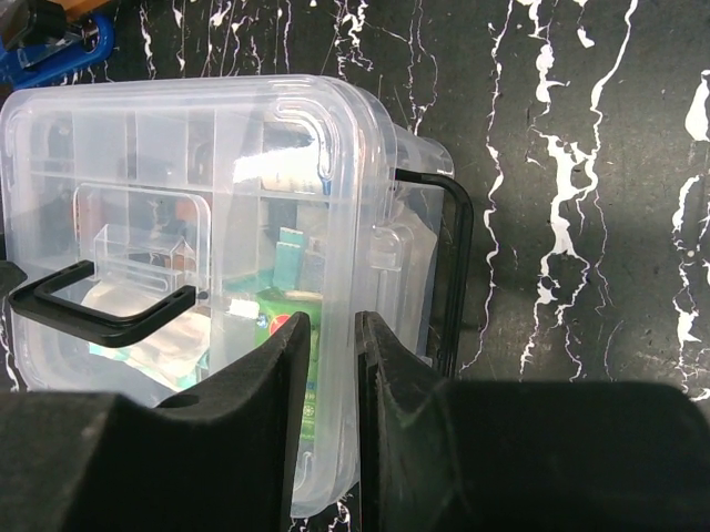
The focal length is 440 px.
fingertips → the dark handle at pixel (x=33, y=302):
13 cm
